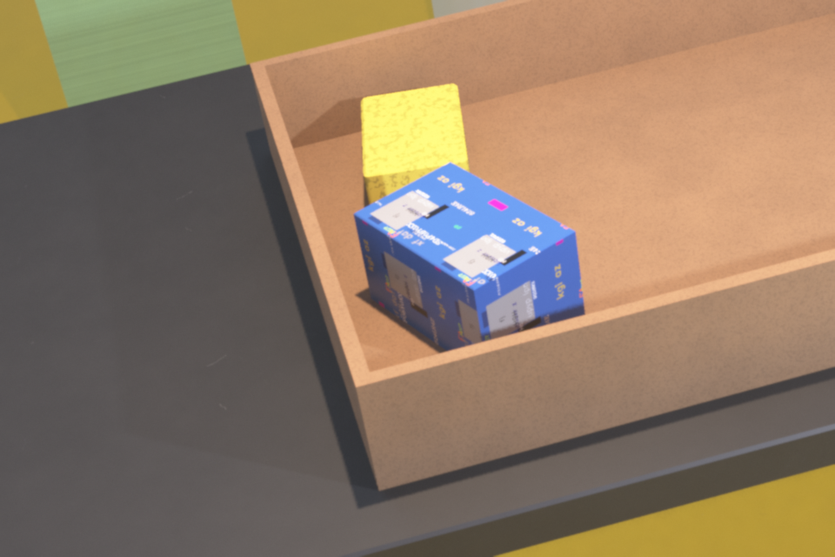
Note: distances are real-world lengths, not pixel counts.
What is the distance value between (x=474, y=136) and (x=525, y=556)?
79.5 centimetres

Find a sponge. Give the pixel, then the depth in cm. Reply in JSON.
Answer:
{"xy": [410, 137], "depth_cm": 115.4}

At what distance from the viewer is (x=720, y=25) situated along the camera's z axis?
1.273 m

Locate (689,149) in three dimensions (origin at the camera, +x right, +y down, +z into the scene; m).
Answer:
(0.190, -0.090, 1.162)

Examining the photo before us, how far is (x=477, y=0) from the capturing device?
94.27 inches

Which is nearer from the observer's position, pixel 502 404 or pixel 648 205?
pixel 502 404

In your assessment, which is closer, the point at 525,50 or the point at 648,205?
the point at 648,205

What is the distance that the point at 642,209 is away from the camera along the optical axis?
1.111 meters

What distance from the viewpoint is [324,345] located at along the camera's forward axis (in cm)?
104.7

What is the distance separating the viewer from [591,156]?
1174 mm

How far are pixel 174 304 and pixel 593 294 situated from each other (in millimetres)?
280

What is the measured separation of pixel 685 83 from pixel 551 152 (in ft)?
0.422

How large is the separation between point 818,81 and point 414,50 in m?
0.295

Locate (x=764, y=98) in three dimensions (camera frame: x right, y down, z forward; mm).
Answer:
(251, -130, 1202)

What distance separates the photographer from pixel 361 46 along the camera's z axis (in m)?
1.214

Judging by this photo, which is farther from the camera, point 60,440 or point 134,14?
point 134,14

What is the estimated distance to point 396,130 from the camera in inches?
45.88

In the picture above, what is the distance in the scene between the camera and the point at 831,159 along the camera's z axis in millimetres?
1124
